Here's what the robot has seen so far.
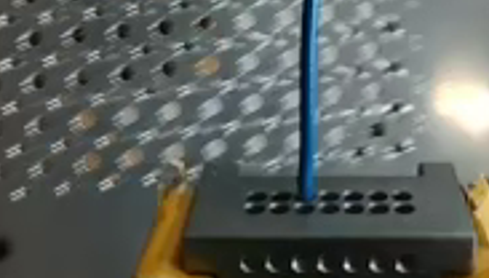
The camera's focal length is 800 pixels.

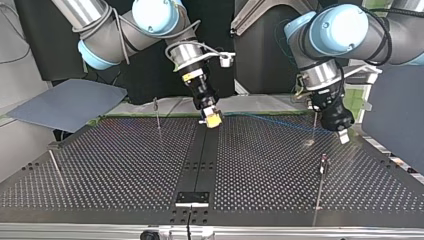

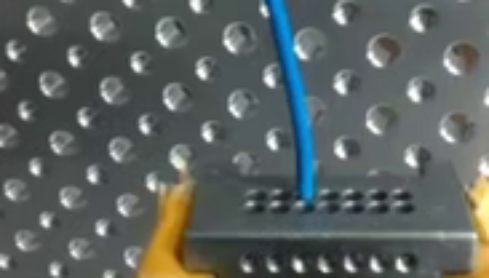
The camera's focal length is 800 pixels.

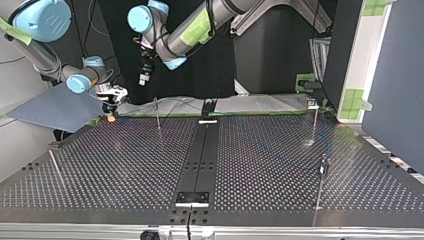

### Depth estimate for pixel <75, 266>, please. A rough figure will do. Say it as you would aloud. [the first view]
three hundred ninety-three millimetres

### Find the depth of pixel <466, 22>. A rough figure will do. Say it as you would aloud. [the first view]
three hundred eighty-nine millimetres

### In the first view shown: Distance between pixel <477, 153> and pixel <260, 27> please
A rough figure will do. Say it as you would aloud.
one hundred twenty-five millimetres

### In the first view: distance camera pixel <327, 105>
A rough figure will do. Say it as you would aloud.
three hundred ninety millimetres

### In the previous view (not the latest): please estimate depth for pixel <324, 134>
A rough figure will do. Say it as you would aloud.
two hundred twenty-four millimetres

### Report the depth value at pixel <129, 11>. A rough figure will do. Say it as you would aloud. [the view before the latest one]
two hundred twenty-six millimetres

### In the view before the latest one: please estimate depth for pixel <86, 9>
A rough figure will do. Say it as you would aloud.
two hundred thirty millimetres

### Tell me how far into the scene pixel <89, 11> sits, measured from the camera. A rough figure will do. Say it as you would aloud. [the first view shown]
three hundred eighty-four millimetres

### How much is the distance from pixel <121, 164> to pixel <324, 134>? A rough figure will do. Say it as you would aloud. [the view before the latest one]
sixty-seven millimetres

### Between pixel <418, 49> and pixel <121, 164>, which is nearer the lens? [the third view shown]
pixel <418, 49>

